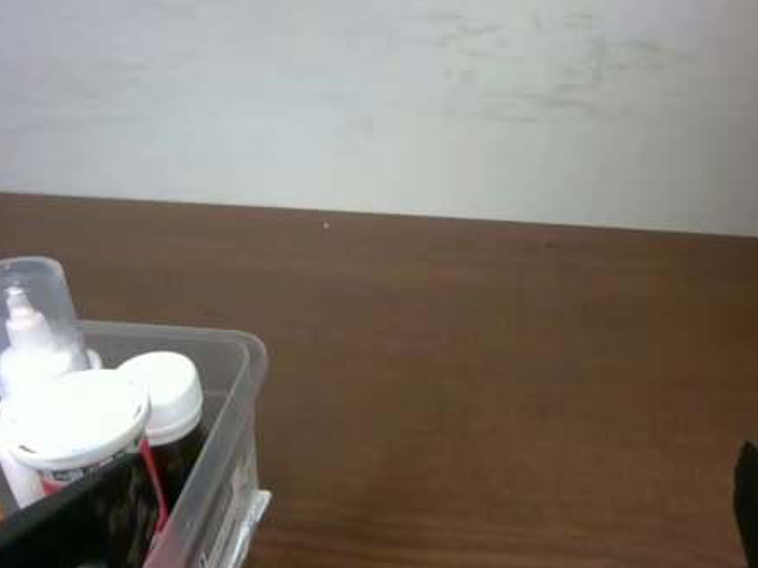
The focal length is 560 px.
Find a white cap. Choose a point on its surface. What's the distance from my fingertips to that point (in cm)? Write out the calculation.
Where the fingertips would meet: pixel (421, 484), depth: about 9.5 cm
White cap: pixel (159, 370), depth: about 19.8 cm
Forward = object depth - fingertip depth = 19.8 - 9.5 = 10.3 cm
Right of the fingertips: about -9.4 cm
Down from the fingertips: about -0.3 cm
Straight-line distance = sqrt(forward^2 + right^2 + down^2) = sqrt(10.3^2 + (-9.4)^2 + (-0.3)^2) = 13.9 cm
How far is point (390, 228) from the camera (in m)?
0.601
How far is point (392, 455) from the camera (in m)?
0.321
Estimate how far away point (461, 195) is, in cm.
62.3
